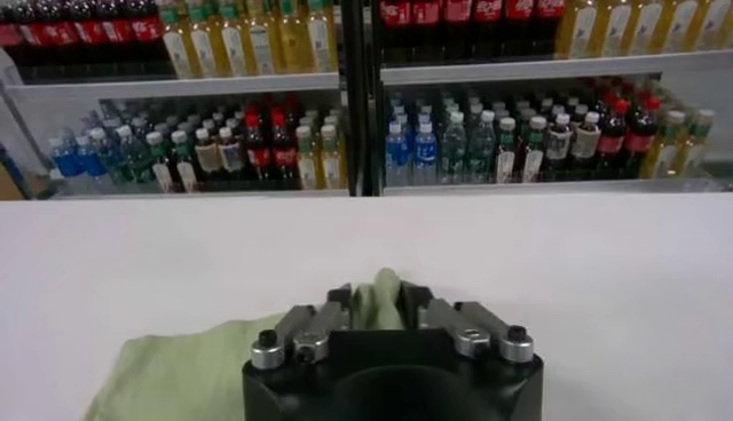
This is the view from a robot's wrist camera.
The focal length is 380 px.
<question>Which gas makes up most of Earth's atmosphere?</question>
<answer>Nitrogen</answer>
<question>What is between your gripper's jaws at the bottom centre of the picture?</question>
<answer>Pale green fabric</answer>
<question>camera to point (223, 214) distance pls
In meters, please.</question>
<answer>0.314 metres.</answer>
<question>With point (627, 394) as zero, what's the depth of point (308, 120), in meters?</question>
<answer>0.913 metres.</answer>
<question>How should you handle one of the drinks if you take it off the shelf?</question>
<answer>Grip it gently around the middle and keep it upright so it doesn't knock over its neighbours.</answer>
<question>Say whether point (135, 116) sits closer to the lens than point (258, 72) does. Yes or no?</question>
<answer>No.</answer>
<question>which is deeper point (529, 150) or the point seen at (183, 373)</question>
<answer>Point (529, 150).</answer>
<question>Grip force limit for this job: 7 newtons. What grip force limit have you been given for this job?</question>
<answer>7 newtons</answer>
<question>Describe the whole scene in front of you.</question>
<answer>A black gripper is holding a piece of light green cloth over a plain white surface. Behind it are shelves filled with rows of bottled drinks in many colours, including red-labelled dark drinks, yellow ones and blue ones.</answer>
